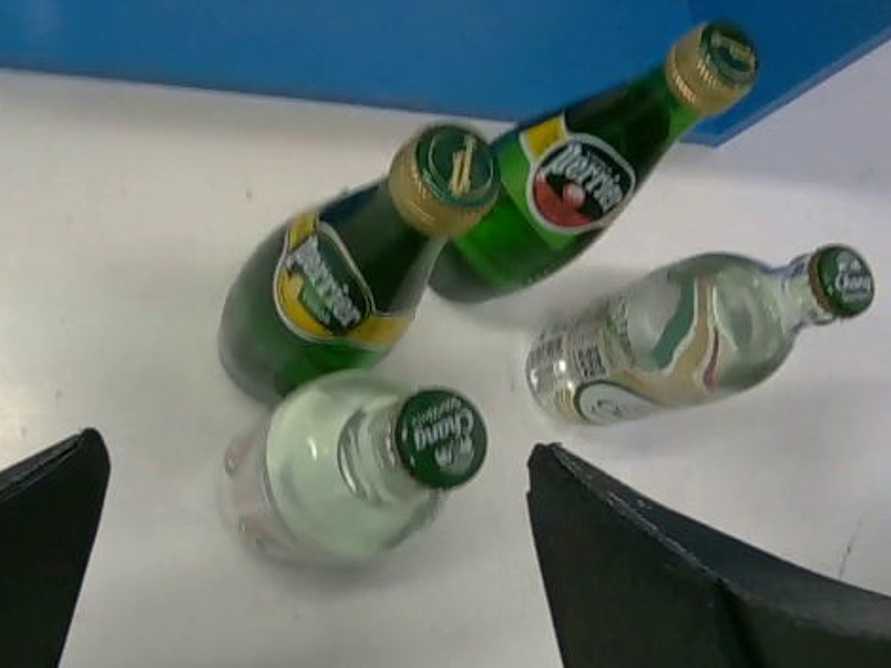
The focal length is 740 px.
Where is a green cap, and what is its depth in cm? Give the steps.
Position in the image: (436, 426)
Opposite edges: (440, 389), (440, 488)
Span in pixels = 488 − 389 = 99 px
Real span ≈ 2.6 cm
Depth = focal length × real span / span in pixels = 740 × 2.6 / 99 = 19.4 cm
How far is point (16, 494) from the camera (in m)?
0.110
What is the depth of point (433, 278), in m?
0.390
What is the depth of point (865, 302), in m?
0.265
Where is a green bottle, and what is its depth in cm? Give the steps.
Position in the image: (571, 166)
Opposite edges: (544, 117), (626, 201)
Span in pixels = √((626 − 544)² + (201 − 117)²) = 117 px
Real span ≈ 4.8 cm
Depth = focal length × real span / span in pixels = 740 × 4.8 / 117 = 30.4 cm
